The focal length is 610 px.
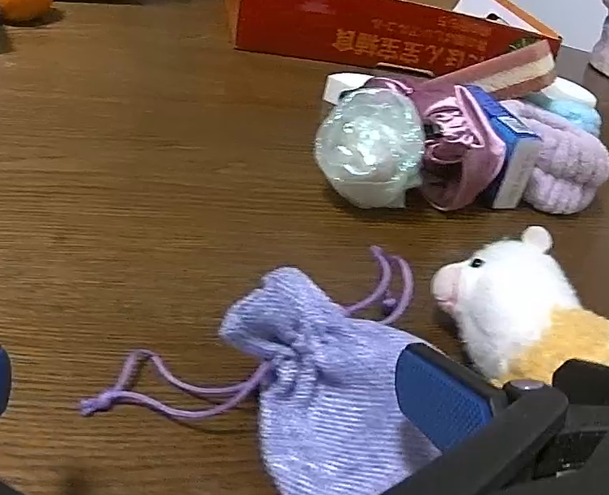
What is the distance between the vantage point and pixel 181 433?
0.202m

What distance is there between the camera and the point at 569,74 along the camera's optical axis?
725 millimetres

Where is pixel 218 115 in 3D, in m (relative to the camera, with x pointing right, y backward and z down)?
(-0.057, -0.397, -0.089)

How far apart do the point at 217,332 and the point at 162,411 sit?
0.155 feet

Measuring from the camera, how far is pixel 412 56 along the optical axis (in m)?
0.532

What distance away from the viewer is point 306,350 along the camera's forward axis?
201 mm

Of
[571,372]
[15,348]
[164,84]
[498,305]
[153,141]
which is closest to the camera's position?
[571,372]

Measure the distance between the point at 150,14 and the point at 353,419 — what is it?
0.470 meters

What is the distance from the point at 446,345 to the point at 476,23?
0.364 meters

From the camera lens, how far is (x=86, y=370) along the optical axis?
212 millimetres

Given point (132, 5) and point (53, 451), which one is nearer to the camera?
point (53, 451)

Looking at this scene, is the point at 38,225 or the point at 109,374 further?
the point at 38,225

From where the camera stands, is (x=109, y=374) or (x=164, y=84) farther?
(x=164, y=84)

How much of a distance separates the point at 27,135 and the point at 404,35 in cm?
34.1

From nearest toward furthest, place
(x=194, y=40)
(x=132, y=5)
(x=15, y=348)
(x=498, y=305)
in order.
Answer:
(x=15, y=348) → (x=498, y=305) → (x=194, y=40) → (x=132, y=5)

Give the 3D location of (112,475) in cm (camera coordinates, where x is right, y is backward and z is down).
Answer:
(-6.0, -18.2, 7.6)

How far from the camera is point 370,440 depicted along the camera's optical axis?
181 millimetres

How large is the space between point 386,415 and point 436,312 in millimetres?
112

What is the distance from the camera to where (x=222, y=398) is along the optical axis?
0.219 metres

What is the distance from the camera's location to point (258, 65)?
482 mm

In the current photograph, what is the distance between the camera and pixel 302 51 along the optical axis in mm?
512

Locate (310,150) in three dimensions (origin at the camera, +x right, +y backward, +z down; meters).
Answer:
(0.005, -0.385, -0.061)

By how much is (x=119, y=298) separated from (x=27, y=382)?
5.9 cm
